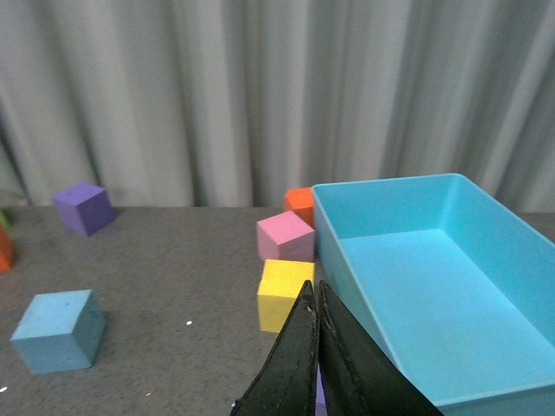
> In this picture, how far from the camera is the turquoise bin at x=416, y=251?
Approximately 0.534 m
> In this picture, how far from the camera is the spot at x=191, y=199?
Approximately 0.665 m
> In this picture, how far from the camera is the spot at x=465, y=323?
Approximately 0.418 m
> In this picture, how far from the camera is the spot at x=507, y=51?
Approximately 0.533 m
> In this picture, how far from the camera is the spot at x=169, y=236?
Approximately 0.577 m
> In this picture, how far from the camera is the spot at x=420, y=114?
Approximately 0.603 m
